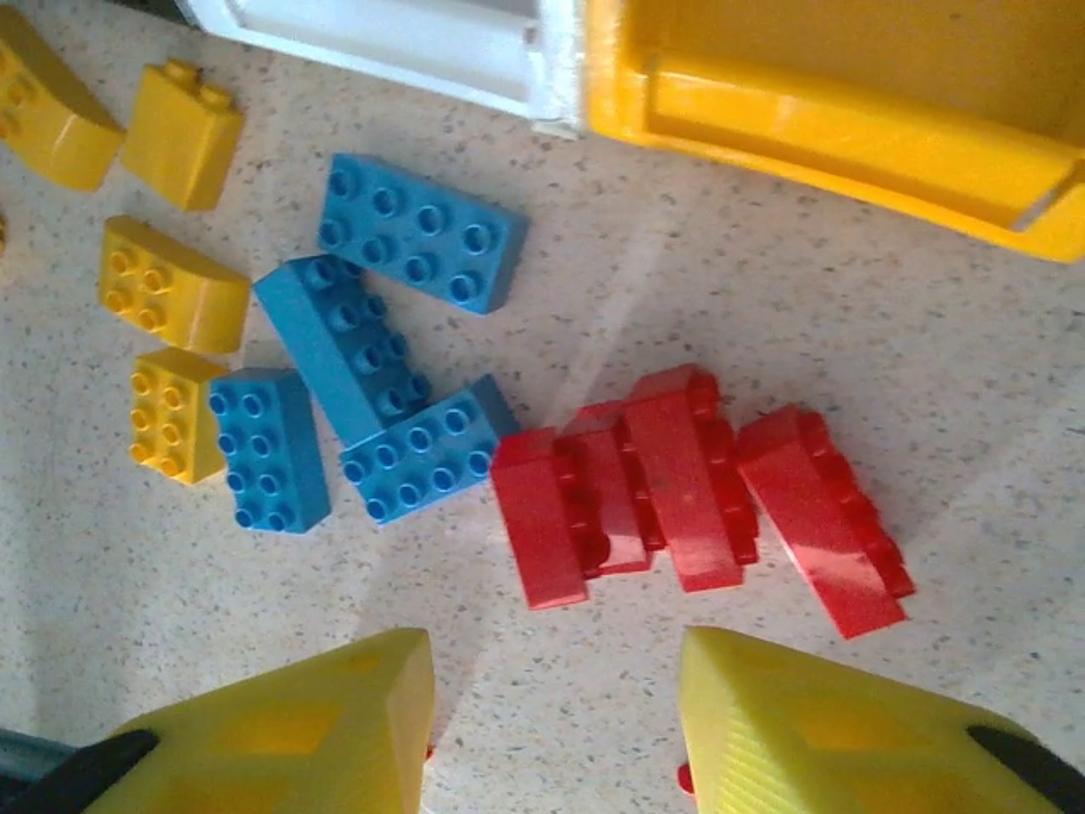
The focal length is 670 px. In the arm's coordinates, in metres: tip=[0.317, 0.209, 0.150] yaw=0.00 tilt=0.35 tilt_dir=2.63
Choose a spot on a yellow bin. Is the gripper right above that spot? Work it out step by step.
Yellow bin: pixel (936, 111)
Where the gripper would land: (665, 431)
Error right in the image ≈ 0.057 m
Error up in the image ≈ 0.080 m
Image right, in the arm's axes = (cos(yaw), sin(yaw)) = (cos(0.00), sin(0.00)) = (1.000, 0.000)
Image up, in the arm's axes = (-sin(yaw), cos(yaw)) = (0.000, 1.000)
Move = error right × image right + error up × image up = 0.057 × (1.000, 0.000) + 0.080 × (0.000, 1.000) = (0.057, 0.080) m
Goal = tip + move = (0.317, 0.209) + (0.057, 0.080) = (0.374, 0.289) m
Length of the move = √(0.057² + 0.080²) = 0.098 m
Lined up (within 0.02 m)? 0.098 ≥ 0.02, so no
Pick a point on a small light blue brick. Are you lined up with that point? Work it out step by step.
Small light blue brick: pixel (261, 407)
Where the gripper would land: (665, 431)
Error right in the image ≈ -0.148 m
Error up in the image ≈ -0.007 m, ignoring height (the point only appears above the landing spot because of the viewpoint)
Image right, in the arm's axes = (cos(yaw), sin(yaw)) = (cos(0.00), sin(0.00)) = (1.000, 0.000)
Image up, in the arm's axes = (-sin(yaw), cos(yaw)) = (0.000, 1.000)
Move = error right × image right + error up × image up = -0.148 × (1.000, 0.000) + (-0.007) × (0.000, 1.000) = (-0.148, -0.007) m
Goal = tip + move = (0.317, 0.209) + (-0.148, -0.007) = (0.169, 0.202) m
Length of the move = √((-0.148)² + (-0.007)²) = 0.148 m
Lined up (within 0.02 m)? 0.148 ≥ 0.02, so no
